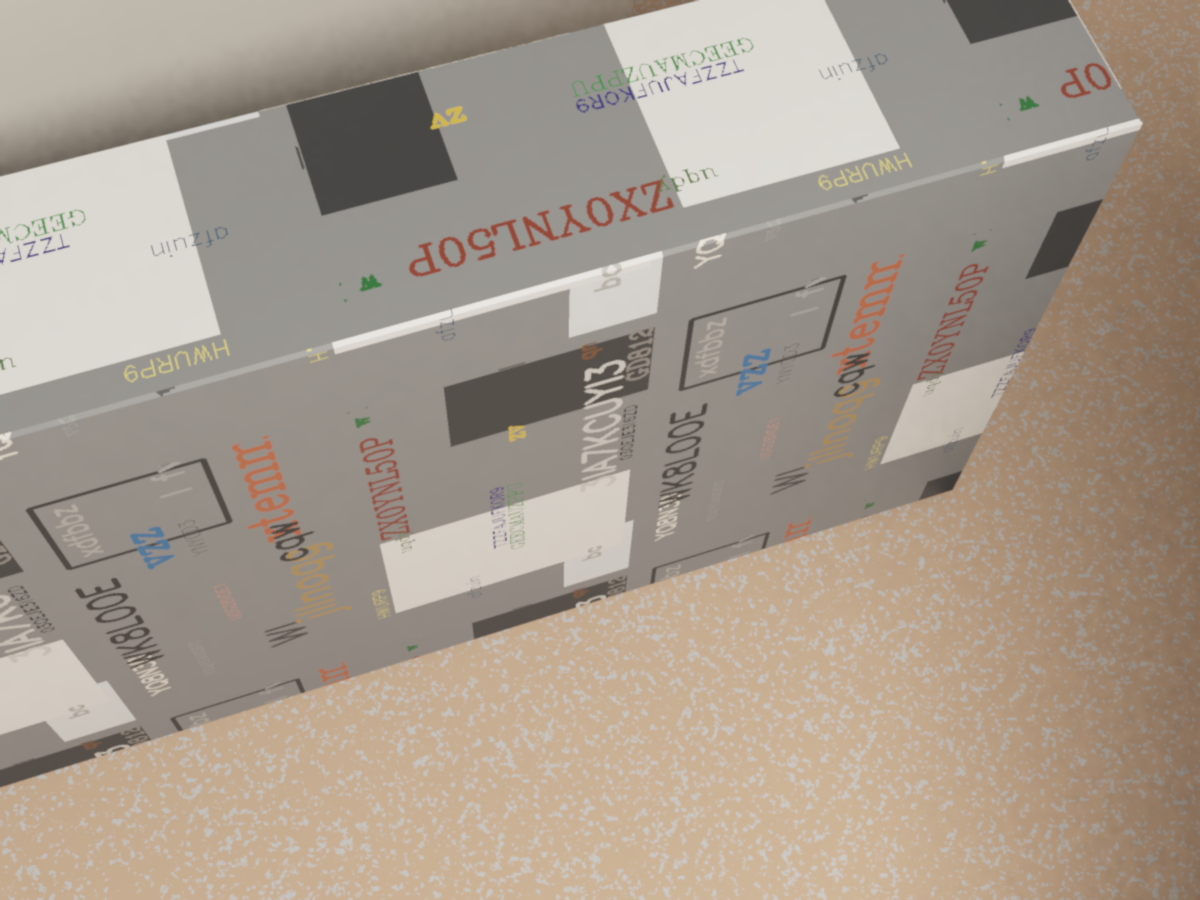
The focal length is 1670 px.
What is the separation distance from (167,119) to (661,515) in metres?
0.171

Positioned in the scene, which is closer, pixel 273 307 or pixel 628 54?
pixel 273 307

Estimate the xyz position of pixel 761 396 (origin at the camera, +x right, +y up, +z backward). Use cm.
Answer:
(3.7, 1.2, -38.5)

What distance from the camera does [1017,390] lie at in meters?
0.504

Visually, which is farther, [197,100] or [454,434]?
[197,100]

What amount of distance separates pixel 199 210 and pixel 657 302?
3.52 inches

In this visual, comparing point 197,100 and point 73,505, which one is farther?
point 197,100

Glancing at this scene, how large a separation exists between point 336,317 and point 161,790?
19.2 cm

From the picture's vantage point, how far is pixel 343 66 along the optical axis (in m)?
0.481

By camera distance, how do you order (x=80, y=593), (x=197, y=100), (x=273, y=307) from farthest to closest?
(x=197, y=100), (x=80, y=593), (x=273, y=307)

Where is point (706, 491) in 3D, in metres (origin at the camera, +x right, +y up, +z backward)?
(0.027, -0.011, -0.425)

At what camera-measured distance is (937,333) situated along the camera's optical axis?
0.387 m

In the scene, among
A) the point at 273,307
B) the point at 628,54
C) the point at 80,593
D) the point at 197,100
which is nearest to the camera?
the point at 273,307

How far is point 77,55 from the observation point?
1.351ft

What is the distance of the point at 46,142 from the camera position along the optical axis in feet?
1.405

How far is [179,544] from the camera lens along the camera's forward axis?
35.3cm

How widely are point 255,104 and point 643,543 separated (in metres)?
0.165

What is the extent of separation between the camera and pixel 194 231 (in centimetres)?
31.4

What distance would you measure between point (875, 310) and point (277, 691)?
19.3 cm

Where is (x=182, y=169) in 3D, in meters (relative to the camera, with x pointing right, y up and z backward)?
(-0.080, 0.054, -0.320)

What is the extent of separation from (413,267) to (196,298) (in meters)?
0.040

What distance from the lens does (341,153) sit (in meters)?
0.322

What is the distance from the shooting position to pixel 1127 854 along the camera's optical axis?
44.3 cm
